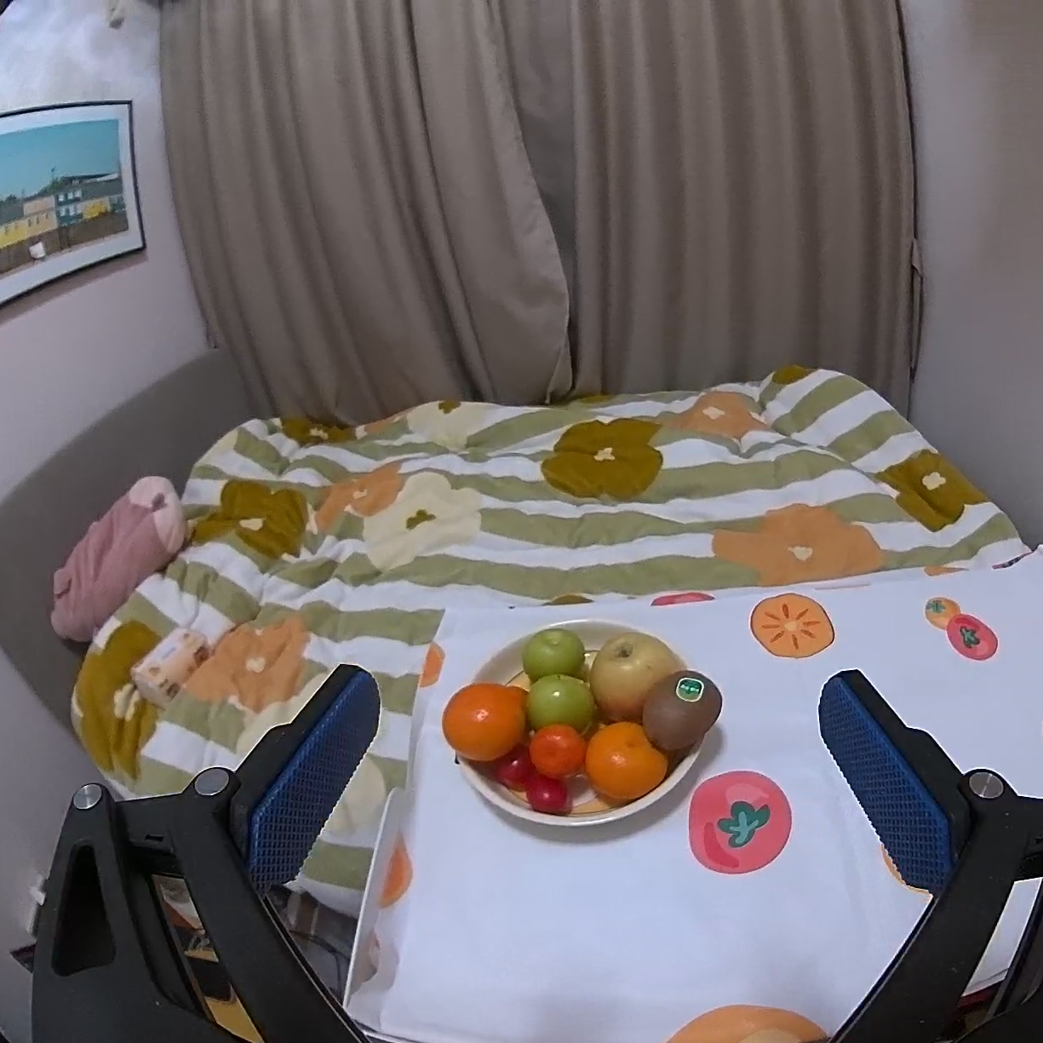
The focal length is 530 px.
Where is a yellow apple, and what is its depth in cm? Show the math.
Pixel: (632, 678)
Edge pixels: (598, 708), (657, 639)
Apparent size = sqrt((657 - 598)^2 + (708 - 639)^2) = 91 px
True size: about 6.9 cm
Distance from the camera = focal length * true size / apparent size = 530 * 6.9 / 91 = 40.2 cm
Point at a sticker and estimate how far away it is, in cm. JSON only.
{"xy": [690, 689], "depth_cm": 34.3}
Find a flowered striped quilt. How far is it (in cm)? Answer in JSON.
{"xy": [606, 512], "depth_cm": 97.4}
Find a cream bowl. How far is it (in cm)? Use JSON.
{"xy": [521, 805], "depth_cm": 32.4}
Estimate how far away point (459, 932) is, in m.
0.261
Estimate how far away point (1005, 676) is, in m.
0.371
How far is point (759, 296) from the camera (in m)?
1.308
